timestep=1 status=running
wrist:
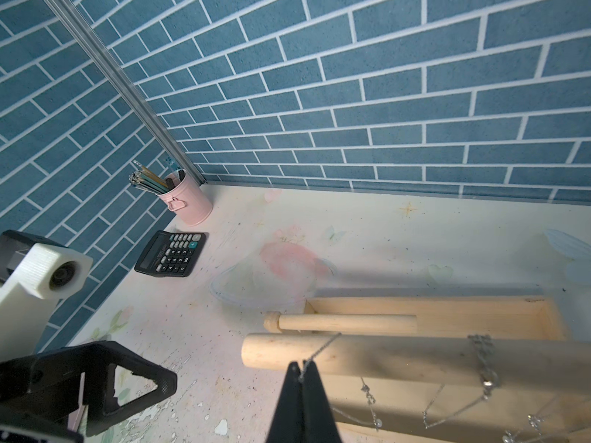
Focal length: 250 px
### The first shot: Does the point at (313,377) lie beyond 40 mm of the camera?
Yes

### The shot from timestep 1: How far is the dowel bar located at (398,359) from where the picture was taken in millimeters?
111

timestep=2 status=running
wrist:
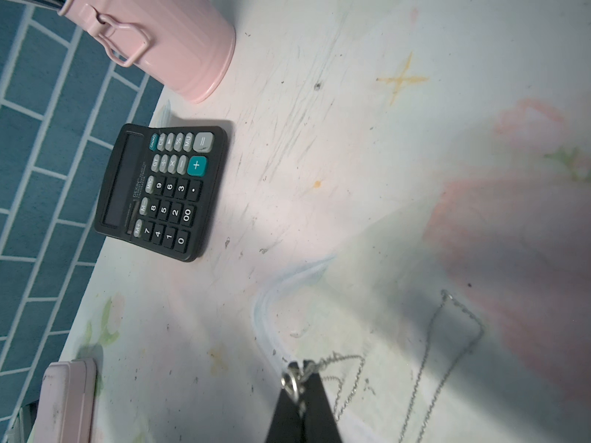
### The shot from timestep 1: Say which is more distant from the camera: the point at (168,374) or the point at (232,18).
point at (232,18)

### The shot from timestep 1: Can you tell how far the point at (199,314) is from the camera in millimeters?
497

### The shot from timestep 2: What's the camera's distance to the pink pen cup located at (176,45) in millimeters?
226

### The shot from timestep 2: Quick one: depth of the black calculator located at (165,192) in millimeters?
242

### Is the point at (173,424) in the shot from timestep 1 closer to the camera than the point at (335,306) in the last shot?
No

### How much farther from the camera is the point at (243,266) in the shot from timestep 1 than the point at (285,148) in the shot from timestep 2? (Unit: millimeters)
344

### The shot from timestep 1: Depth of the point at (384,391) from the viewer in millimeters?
313

